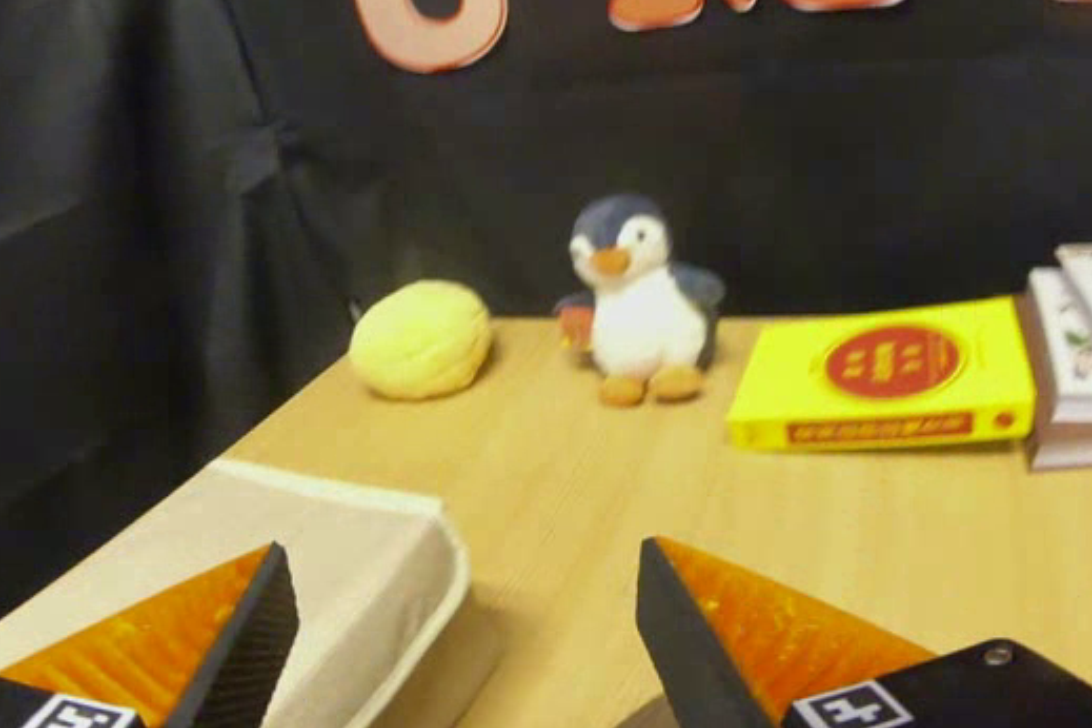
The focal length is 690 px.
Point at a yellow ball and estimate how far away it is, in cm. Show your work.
Pixel: (419, 339)
Endpoints: (356, 377), (486, 312)
Span in the image = √((486 - 356)² + (377 - 312)²) = 145 px
Actual span ≈ 17.4 cm
Distance = focal length × actual span / span in the image = 690 × 17.4 / 145 = 82.8 cm
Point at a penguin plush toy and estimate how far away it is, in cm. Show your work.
Pixel: (644, 304)
Endpoints: (582, 294), (715, 313)
Span in the image = √((715 - 582)² + (313 - 294)²) = 134 px
Actual span ≈ 14.4 cm
Distance = focal length × actual span / span in the image = 690 × 14.4 / 134 = 74.1 cm
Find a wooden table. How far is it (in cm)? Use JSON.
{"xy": [985, 539], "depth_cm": 35.8}
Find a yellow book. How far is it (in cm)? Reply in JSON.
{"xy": [884, 373], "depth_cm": 52.0}
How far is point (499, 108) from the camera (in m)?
0.966
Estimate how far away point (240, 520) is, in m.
0.365
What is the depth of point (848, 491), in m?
0.469
